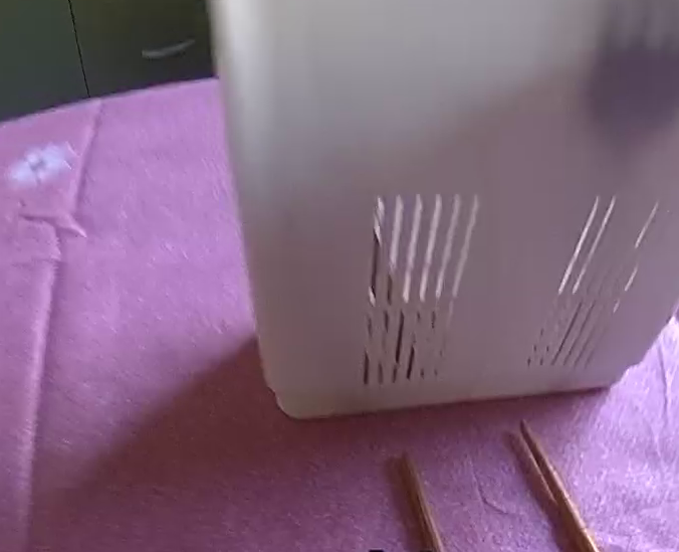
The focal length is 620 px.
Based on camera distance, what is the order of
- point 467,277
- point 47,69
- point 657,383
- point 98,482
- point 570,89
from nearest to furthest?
point 570,89
point 467,277
point 98,482
point 657,383
point 47,69

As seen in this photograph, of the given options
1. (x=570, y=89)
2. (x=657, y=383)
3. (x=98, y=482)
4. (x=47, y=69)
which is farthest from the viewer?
(x=47, y=69)

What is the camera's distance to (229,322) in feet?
0.779

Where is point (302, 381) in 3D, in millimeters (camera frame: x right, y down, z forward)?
(-11, 32, 188)

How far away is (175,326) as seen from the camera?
0.236 m

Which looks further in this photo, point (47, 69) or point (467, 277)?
point (47, 69)

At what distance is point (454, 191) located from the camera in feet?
0.446

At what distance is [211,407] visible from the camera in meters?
0.210

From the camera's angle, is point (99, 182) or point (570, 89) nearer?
point (570, 89)

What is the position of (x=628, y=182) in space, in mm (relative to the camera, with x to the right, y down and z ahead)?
(68, -25, 136)

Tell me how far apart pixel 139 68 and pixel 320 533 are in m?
1.684

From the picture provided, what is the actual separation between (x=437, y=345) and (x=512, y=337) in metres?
0.024

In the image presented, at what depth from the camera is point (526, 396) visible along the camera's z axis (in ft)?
0.702

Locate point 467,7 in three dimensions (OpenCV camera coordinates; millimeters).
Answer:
(21, -49, 102)

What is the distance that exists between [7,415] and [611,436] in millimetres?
227

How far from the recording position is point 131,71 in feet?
5.288

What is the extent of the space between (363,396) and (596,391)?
9.1cm

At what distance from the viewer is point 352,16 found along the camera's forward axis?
0.102 m

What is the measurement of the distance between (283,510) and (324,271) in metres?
0.082

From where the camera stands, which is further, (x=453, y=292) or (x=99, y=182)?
(x=99, y=182)

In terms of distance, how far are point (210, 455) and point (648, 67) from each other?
0.561 feet

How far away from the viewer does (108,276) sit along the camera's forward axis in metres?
0.257

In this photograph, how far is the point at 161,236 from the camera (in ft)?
0.895
